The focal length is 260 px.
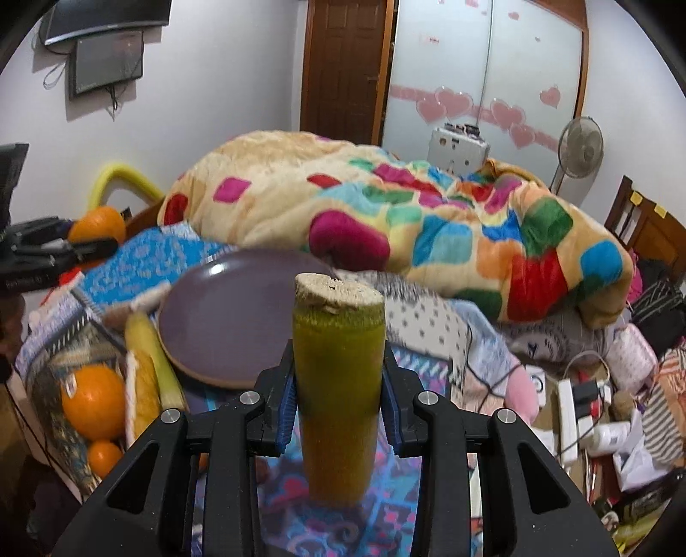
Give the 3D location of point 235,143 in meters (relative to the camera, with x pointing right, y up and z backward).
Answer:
(-0.313, 0.441, -0.706)

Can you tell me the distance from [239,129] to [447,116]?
1.580 metres

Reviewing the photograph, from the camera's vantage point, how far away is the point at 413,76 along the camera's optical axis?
140.6 cm

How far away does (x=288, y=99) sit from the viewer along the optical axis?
7.193ft

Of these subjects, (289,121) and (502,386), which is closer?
(502,386)

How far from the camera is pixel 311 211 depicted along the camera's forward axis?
48.4 cm

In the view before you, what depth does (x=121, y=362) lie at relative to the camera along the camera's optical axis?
0.189 metres

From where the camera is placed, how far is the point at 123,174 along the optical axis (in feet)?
3.005

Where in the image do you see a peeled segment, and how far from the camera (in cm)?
(146, 386), 13.2 cm

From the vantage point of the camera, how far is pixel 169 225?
2.151ft

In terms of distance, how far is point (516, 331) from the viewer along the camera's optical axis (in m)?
0.451

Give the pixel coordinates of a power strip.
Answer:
(570, 411)

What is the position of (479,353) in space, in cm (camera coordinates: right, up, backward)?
(23.6, -11.3, -37.7)

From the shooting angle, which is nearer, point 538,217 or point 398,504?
point 398,504

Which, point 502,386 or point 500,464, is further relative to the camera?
point 502,386

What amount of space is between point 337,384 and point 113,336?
0.927ft

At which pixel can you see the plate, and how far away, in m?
(227, 317), 0.250 m

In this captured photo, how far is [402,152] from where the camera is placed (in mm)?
1801

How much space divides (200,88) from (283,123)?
125.5cm

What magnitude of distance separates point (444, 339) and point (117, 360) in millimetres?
340
